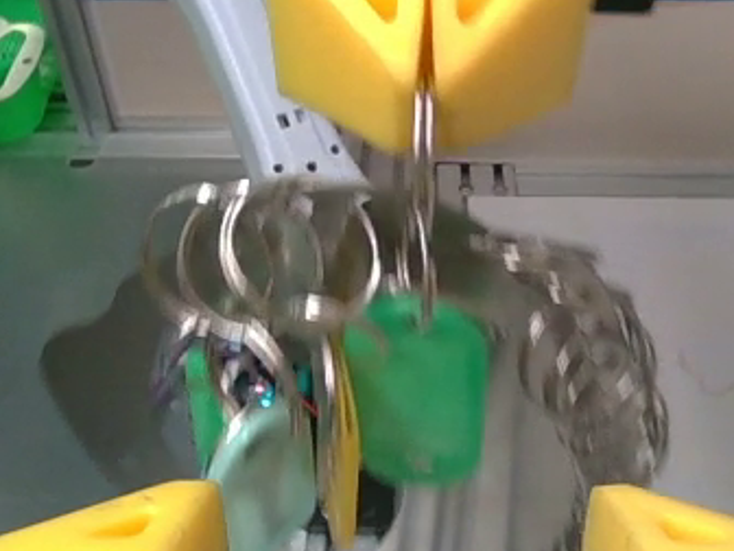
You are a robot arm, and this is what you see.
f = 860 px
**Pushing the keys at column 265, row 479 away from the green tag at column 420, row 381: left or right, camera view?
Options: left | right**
left

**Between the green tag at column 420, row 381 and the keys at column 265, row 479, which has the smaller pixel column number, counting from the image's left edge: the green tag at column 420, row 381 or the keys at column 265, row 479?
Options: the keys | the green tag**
the keys

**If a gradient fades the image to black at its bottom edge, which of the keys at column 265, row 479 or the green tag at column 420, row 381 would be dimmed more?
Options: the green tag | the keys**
the keys

